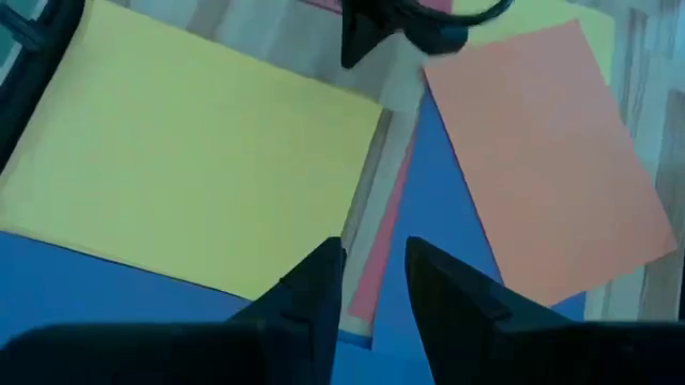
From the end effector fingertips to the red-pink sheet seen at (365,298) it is 25.2 centimeters.
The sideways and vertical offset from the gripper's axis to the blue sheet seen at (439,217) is 9.0 centimeters right and 9.4 centimeters down.
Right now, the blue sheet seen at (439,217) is 27.9 centimeters from the gripper tips.
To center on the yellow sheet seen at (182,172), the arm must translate left.
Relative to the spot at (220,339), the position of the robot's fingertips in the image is higher.
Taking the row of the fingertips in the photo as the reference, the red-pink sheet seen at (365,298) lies below it.
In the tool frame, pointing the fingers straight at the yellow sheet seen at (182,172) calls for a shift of 16.9 centimeters left and 3.8 centimeters down.
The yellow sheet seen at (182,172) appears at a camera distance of 33.6 centimeters.
